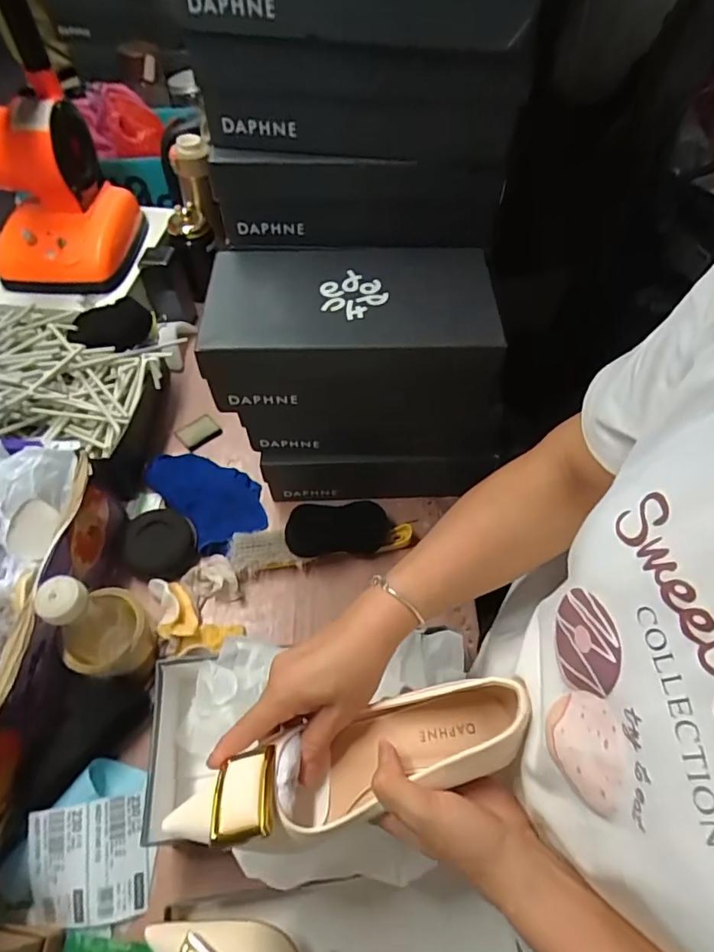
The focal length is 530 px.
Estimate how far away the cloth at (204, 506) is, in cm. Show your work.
Edge pixels: (154, 460), (226, 553)
True size ≈ 16.3 cm
Apparent size = √((226 - 154)² + (553 - 460)²) = 118 px
Distance from the camera = focal length × true size / apparent size = 530 × 16.3 / 118 = 73.2 cm
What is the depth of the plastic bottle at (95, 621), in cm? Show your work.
Edge pixels: (39, 618), (150, 618)
True size ≈ 11.2 cm
Apparent size = 150 - 39 = 111 px
Distance from the camera = focal length × true size / apparent size = 530 × 11.2 / 111 = 53.5 cm
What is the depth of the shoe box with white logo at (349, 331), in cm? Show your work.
Edge pixels: (196, 337), (503, 333)
True size ≈ 33.7 cm
Apparent size = √((503 - 196)² + (337 - 333)²) = 307 px
Distance from the camera = focal length × true size / apparent size = 530 × 33.7 / 307 = 58.2 cm
